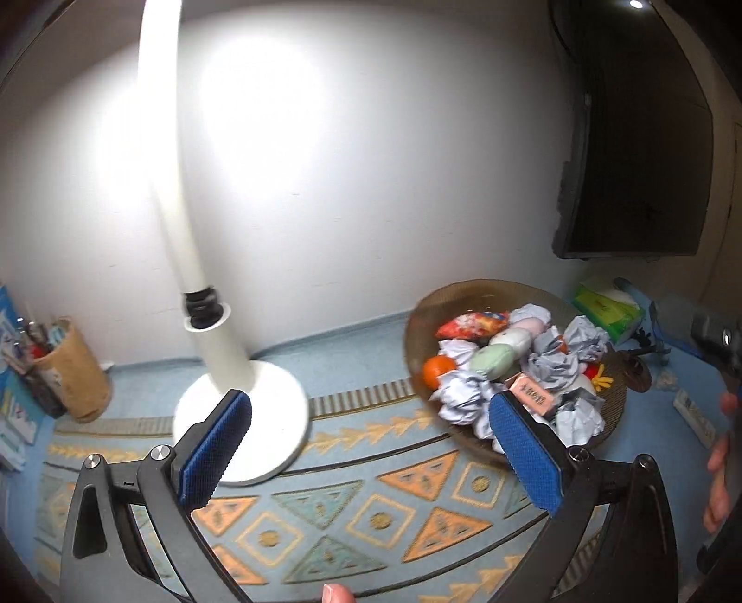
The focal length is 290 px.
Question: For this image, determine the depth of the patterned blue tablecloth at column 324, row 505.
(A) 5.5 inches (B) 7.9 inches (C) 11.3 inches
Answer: (B) 7.9 inches

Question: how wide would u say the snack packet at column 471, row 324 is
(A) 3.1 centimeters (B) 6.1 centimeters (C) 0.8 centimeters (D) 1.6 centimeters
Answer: (A) 3.1 centimeters

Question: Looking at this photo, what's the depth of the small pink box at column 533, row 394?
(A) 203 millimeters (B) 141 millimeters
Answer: (A) 203 millimeters

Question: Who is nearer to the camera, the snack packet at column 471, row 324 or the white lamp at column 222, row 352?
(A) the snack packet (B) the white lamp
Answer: (B) the white lamp

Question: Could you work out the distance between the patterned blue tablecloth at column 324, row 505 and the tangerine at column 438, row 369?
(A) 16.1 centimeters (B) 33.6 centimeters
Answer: (A) 16.1 centimeters

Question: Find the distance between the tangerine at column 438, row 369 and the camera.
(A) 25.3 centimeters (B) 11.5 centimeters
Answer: (A) 25.3 centimeters

